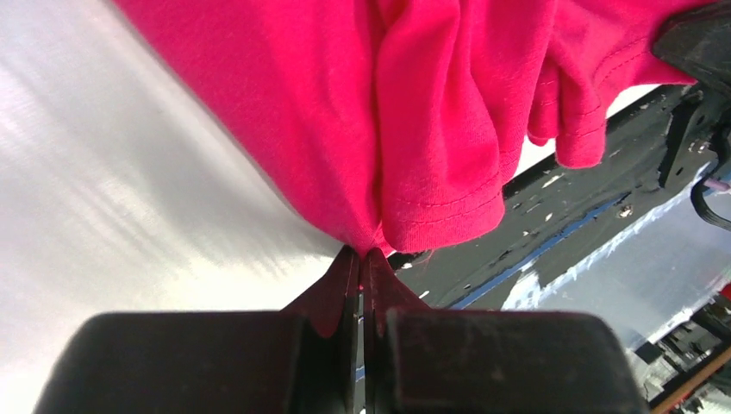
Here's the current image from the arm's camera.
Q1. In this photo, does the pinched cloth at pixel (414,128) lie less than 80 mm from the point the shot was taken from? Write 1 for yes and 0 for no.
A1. 0

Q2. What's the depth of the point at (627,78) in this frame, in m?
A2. Around 0.144 m.

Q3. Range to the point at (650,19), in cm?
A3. Approximately 13.7 cm.

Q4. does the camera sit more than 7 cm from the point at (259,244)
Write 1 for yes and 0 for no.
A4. 1

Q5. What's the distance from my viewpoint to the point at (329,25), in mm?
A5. It's 95 mm away.

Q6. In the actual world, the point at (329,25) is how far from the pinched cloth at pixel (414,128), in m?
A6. Around 0.036 m, point to point.

